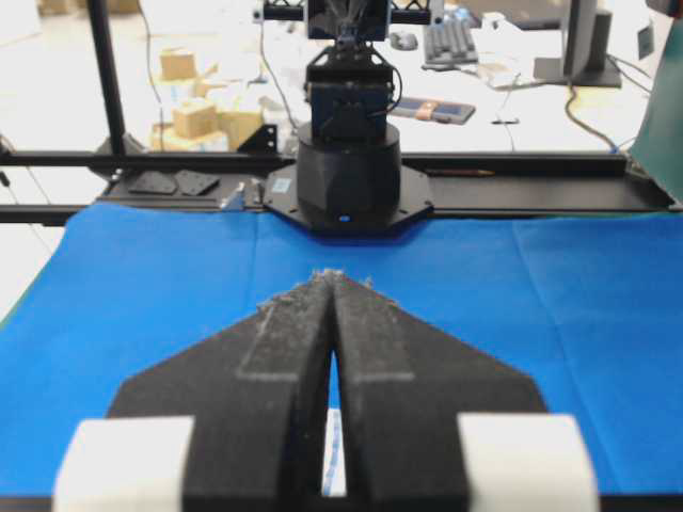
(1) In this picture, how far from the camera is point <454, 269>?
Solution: 76.2 centimeters.
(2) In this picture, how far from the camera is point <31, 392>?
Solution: 57.4 centimeters.
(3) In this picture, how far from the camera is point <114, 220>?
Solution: 84.8 centimeters.
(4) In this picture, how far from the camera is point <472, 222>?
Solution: 86.5 centimeters.
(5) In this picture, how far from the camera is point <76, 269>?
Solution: 74.6 centimeters.
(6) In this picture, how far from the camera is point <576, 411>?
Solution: 56.6 centimeters.
